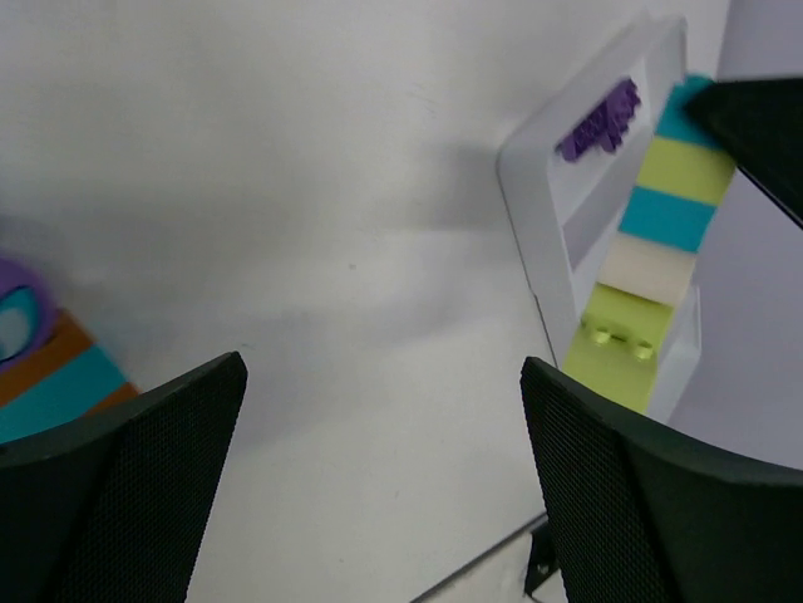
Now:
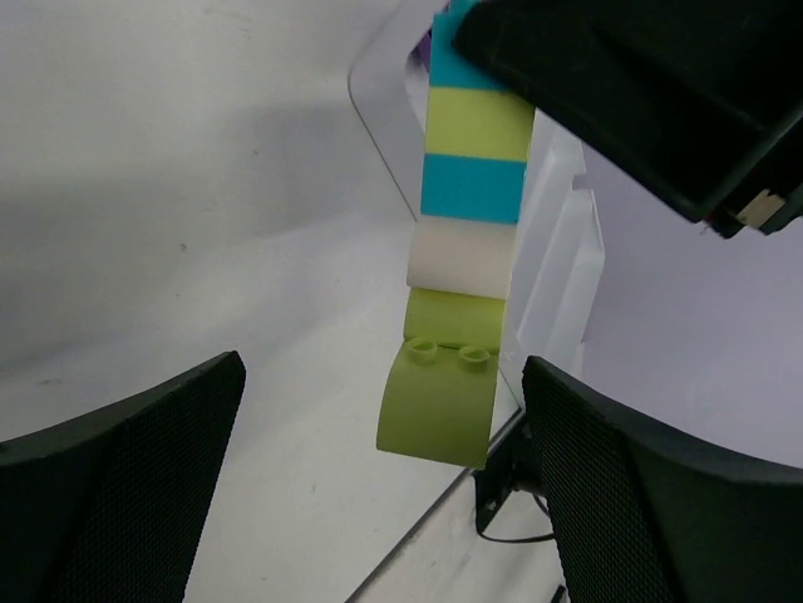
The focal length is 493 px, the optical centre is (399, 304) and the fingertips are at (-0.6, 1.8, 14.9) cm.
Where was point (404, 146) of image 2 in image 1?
[534, 213]
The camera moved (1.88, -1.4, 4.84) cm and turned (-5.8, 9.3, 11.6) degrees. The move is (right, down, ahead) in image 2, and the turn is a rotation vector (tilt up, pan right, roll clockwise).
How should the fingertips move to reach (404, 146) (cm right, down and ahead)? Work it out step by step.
In image 1: (534, 213)
Lens distortion: small
Corrected for the turn = (534, 213) rotated by (5.8, -9.3, -11.6) degrees = (428, 146)
Disparity in x = 428 − 404 = 24 px
Pixels from centre = 428 − 399 = 29 px
Depth = (focal length × move right − pixels from centre × move ahead) / disparity = (493 × 1.88 − 29 × 4.84) / 24 = (926.84 − 140.36) / 24 = 786.48 / 24 = 32.8 cm
Right of the camera = (x − centre x) × depth / focal length = (404 − 399) × 32.8 / 493 = 0.3 cm
Down from the camera = (y − centre y) × depth / focal length = (146 − 304) × 32.8 / 493 = -10.5 cm
From the fingertips = (right, down, depth) − fingertips = (0.3, -10.5, 32.8) − (-0.6, 1.8, 14.9) = (0.9, -12.3, 17.9) cm
Between the fingers? no
